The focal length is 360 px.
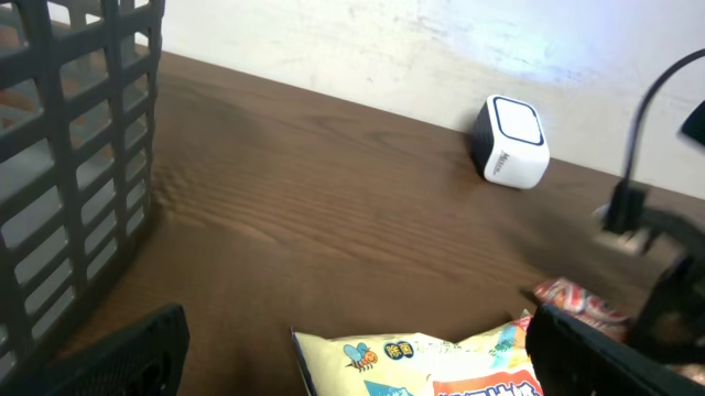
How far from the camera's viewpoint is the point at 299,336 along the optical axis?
233 mm

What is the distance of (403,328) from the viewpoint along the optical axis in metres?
0.28

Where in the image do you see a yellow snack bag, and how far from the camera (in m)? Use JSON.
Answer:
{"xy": [441, 363], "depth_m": 0.213}

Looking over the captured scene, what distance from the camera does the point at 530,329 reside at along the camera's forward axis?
0.10m

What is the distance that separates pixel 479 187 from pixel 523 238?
0.09 meters

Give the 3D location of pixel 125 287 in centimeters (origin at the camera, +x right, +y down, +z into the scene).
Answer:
(-15.5, 6.0, 23.9)

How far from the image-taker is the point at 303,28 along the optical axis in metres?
0.52

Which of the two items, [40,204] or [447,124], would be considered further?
[447,124]

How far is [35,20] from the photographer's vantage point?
106 mm

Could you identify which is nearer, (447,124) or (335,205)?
(335,205)

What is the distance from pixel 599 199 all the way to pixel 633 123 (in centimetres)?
15.2

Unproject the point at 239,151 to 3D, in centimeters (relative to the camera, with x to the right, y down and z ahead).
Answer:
(-12.7, -5.3, 39.5)

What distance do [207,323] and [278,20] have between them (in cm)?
43.8

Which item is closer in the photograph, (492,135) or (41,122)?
(41,122)

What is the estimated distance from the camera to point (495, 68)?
54.2cm

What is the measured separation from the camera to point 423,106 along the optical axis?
0.58 metres

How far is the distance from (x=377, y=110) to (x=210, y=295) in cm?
41.2

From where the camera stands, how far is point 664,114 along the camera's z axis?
57.5 cm
